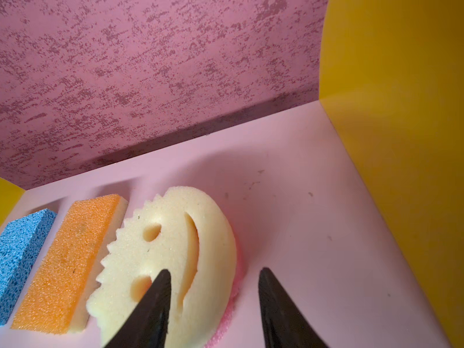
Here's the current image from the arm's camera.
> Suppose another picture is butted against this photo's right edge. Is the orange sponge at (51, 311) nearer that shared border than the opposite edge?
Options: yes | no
no
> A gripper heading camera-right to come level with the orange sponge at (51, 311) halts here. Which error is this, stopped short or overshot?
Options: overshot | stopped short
overshot
